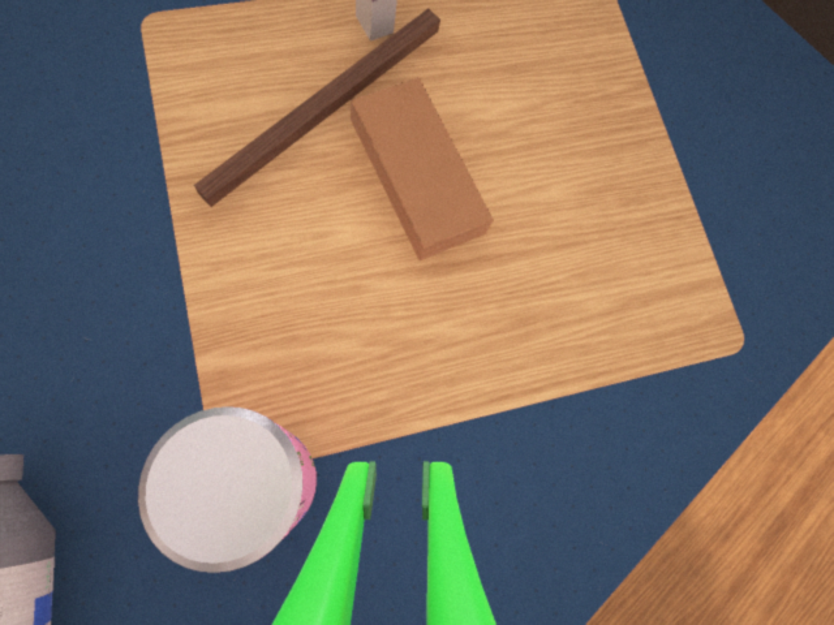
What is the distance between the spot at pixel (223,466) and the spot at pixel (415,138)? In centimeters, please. About 25 centimetres.
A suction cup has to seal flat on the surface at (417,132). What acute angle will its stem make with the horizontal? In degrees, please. About 90°.
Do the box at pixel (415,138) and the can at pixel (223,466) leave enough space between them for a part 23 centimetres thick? Nope.
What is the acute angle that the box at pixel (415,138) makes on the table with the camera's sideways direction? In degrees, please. About 65°.
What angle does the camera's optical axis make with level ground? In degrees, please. About 74°.
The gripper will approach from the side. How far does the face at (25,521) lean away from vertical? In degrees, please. About 18°.
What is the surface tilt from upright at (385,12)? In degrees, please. About 0°.
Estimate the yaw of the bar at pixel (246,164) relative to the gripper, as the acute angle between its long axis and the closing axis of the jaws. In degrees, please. About 45°.
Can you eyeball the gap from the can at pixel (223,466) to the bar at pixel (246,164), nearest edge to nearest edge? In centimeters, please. About 15 centimetres.
